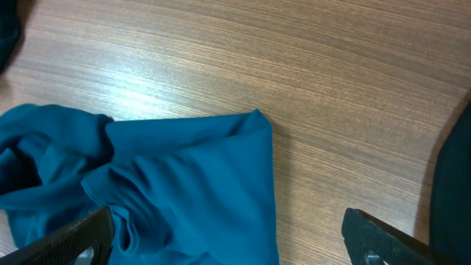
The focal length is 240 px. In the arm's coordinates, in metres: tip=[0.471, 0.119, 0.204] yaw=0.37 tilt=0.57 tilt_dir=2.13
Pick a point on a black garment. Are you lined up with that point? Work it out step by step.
Black garment: pixel (450, 202)
Spot straight below the gripper: (252, 184)
Error right in the image: about 0.217 m
Error up in the image: about -0.020 m
Image right, in the arm's axes = (cos(yaw), sin(yaw)) = (cos(0.37), sin(0.37)) = (0.932, 0.362)
Image up, in the arm's axes = (-sin(yaw), cos(yaw)) = (-0.362, 0.932)
Move = error right * image right + error up * image up = 0.217 * (0.932, 0.362) + (-0.020) * (-0.362, 0.932) = (0.209, 0.060) m
Goal = tip + move = (0.471, 0.119) + (0.209, 0.060) = (0.680, 0.179) m
Distance to move = sqrt(0.209^2 + 0.060^2) = 0.217 m
Lined up (within 0.02 m)? 0.217 >= 0.02, so no
